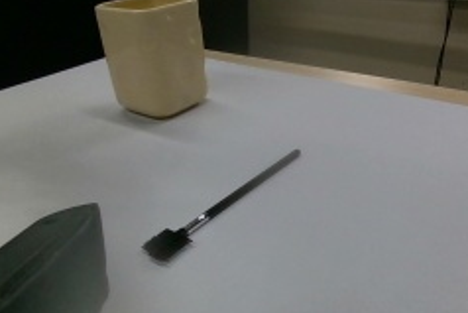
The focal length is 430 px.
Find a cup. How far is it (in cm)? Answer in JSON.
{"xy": [148, 22], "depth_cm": 39.3}
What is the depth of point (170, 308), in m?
0.23
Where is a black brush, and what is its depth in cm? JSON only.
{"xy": [170, 241], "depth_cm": 27.5}
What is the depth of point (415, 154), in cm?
35.8
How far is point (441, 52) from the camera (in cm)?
141.7
